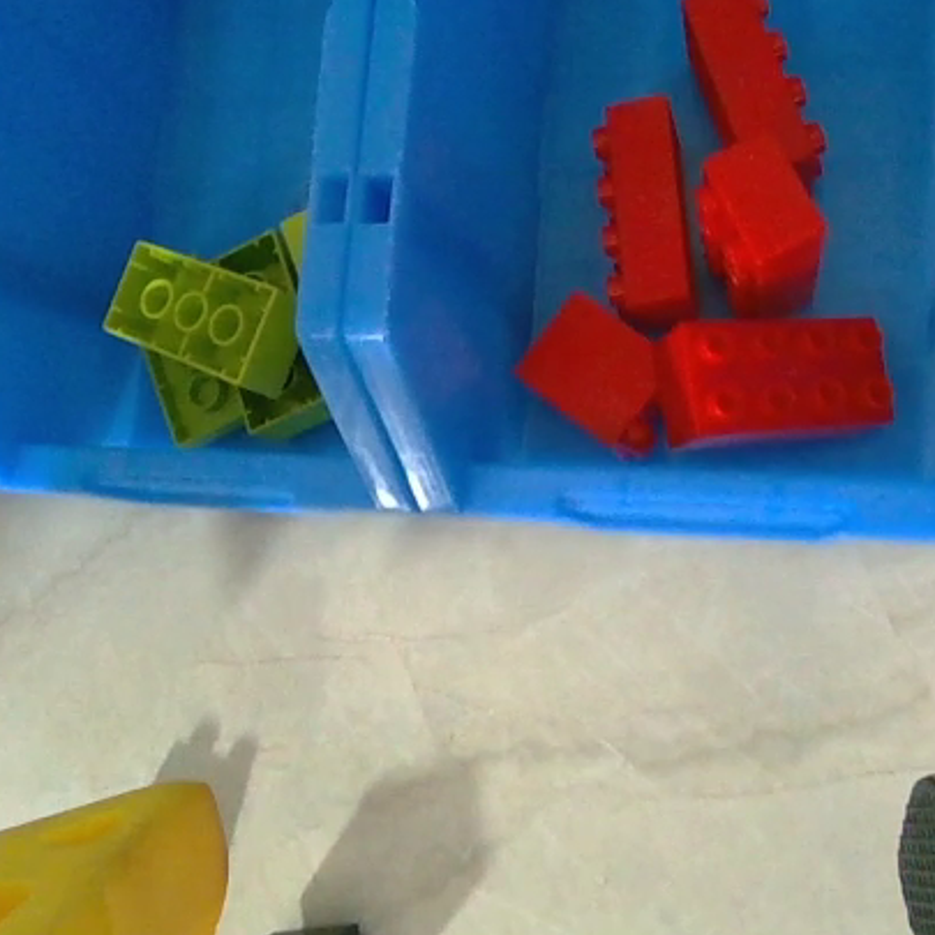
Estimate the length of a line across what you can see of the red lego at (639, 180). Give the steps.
Actual size ~ 7.1 cm
Edge pixels: (631, 101), (655, 328)
Size in pixels = sqrt((655 - 631)**2 + (328 - 101)**2) = 228 px
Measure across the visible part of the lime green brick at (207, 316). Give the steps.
Actual size ~ 3.2 cm
Edge pixels: (191, 365), (223, 269)
Size in pixels = sqrt((223 - 191)**2 + (365 - 269)**2) = 101 px
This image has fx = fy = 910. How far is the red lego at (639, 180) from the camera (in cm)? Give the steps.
Distance = focal length * actual size / size in pixels = 910 * 7.1 / 228 = 28.3 cm
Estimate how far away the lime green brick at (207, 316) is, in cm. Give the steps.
Distance = focal length * actual size / size in pixels = 910 * 3.2 / 101 = 28.8 cm
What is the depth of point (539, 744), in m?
0.29
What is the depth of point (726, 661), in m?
0.28
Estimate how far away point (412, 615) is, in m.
0.31
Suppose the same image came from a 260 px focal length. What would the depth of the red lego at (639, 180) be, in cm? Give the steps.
Distance = focal length * actual size / size in pixels = 260 * 7.1 / 228 = 8.1 cm
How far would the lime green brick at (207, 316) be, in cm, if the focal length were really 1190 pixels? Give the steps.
Distance = focal length * actual size / size in pixels = 1190 * 3.2 / 101 = 37.7 cm
